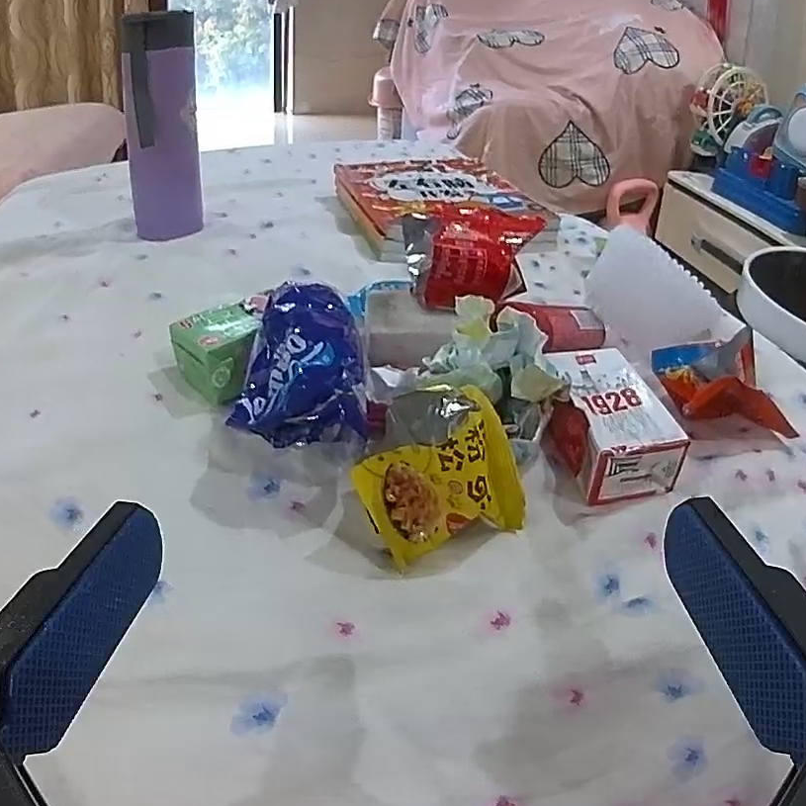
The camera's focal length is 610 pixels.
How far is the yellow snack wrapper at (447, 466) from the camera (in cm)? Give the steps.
True size ≈ 6.1 cm
Edges: (360, 497), (509, 445)
Apparent size = √((509 − 360)² + (497 − 445)²) = 158 px
Distance = focal length × true size ÷ apparent size = 610 × 6.1 ÷ 158 = 23.6 cm
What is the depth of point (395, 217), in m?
0.473
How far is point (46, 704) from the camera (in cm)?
6.1
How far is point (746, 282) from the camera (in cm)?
42.5
